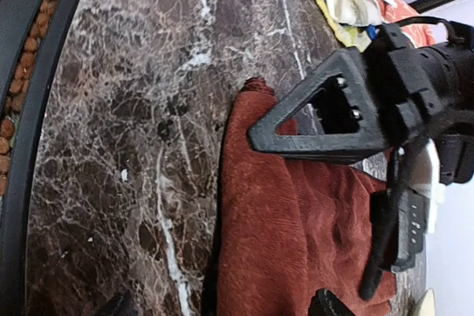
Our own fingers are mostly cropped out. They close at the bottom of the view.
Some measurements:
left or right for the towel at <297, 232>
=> right
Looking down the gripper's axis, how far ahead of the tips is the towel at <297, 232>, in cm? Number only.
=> 4.6
